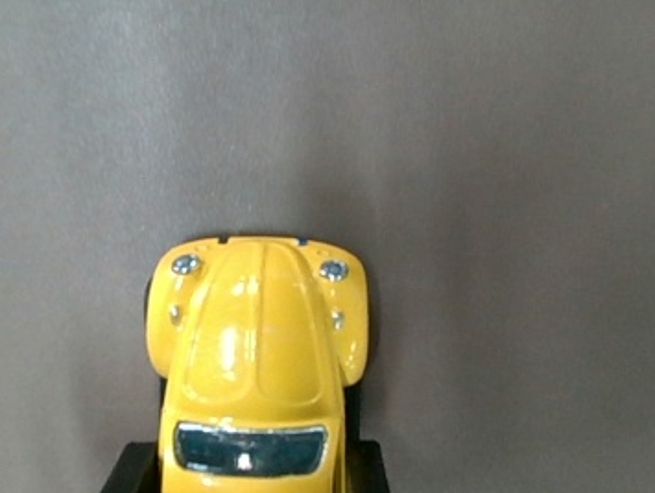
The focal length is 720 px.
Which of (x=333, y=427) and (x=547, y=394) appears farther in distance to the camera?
(x=547, y=394)

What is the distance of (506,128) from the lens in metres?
0.159

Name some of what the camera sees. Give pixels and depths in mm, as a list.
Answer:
- car [253, 444]: 135 mm

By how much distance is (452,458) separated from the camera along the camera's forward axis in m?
0.170

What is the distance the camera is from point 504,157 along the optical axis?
0.160m

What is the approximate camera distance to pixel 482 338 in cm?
16.6

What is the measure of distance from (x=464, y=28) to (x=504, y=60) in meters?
0.011

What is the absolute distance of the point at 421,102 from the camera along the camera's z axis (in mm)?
157

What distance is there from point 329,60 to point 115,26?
0.157 ft

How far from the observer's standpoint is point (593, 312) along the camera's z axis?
0.544 ft

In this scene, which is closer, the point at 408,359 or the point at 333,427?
the point at 333,427

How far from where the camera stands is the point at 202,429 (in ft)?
0.445

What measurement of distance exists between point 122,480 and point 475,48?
116 mm

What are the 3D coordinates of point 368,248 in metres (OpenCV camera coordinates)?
(0.009, 0.000, 0.163)

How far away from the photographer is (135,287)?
0.162 meters

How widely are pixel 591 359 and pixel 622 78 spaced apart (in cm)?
6.3

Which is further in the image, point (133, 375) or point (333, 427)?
point (133, 375)

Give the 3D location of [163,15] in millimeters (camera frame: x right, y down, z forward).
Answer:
(-36, -51, 153)
